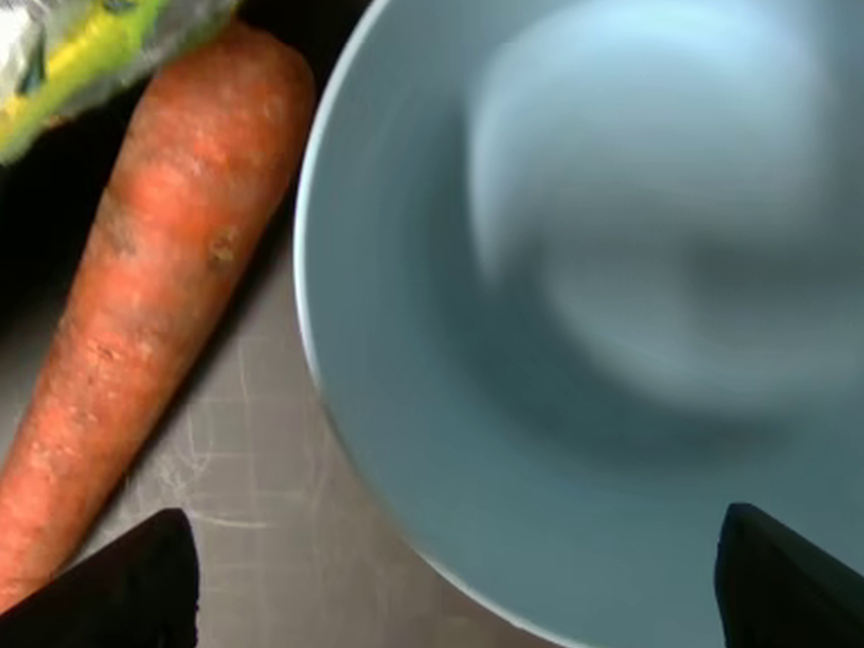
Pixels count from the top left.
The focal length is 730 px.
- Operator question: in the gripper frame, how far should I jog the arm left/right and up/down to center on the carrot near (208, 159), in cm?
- 3.8 cm to the left and 4.3 cm up
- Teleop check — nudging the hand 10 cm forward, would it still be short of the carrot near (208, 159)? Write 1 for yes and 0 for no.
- 0
